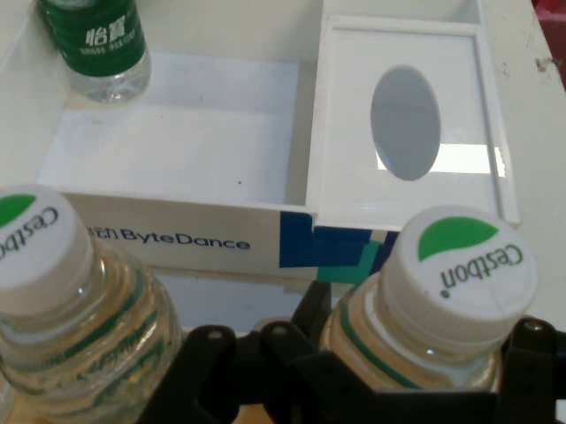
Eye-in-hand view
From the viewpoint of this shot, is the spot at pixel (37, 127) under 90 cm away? Yep.
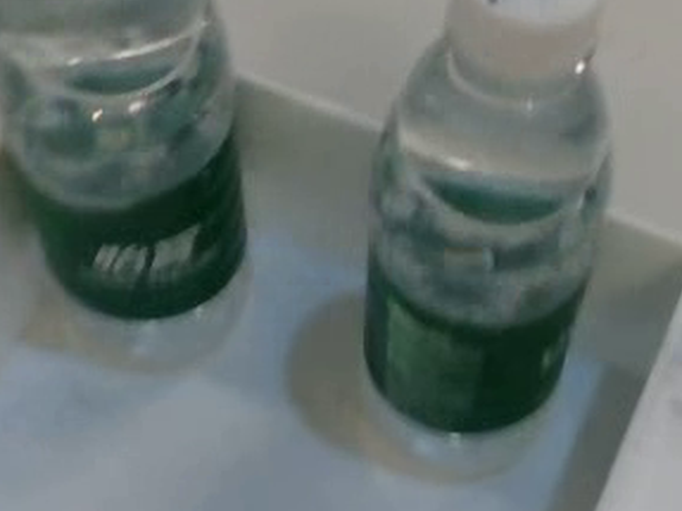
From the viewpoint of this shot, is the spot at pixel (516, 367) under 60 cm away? Yep.
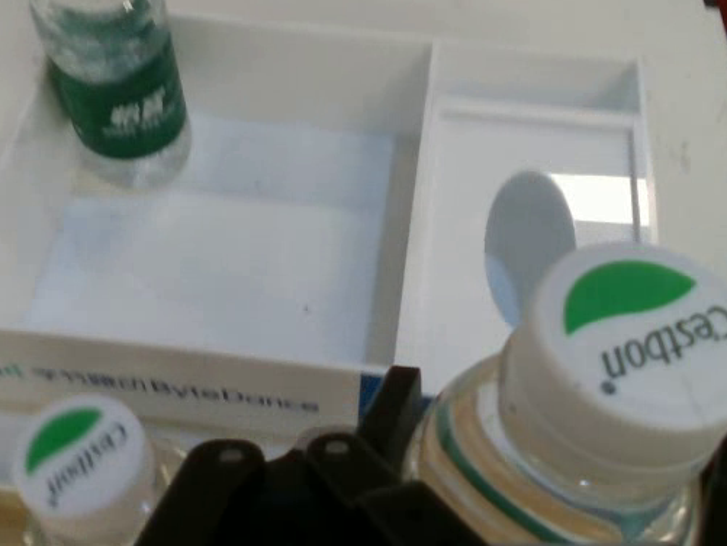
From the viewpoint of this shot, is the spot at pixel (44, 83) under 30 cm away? Nope.
